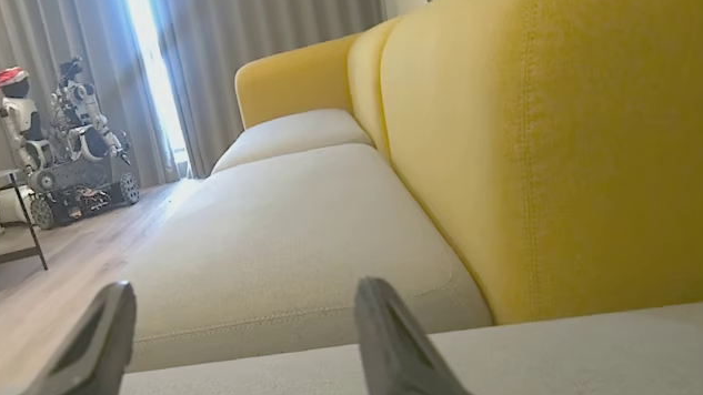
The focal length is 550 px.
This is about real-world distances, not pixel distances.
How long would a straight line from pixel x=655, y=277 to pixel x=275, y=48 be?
3.427 m

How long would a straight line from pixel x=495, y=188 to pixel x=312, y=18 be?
3.334 m

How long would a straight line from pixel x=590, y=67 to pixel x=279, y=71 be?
2.542 m

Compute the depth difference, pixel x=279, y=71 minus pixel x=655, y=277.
2.361 m

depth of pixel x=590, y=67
0.563 m

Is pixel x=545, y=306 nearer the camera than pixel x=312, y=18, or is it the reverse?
Pixel x=545, y=306

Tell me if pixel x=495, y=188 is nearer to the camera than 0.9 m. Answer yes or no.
Yes

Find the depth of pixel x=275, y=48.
3.758 m

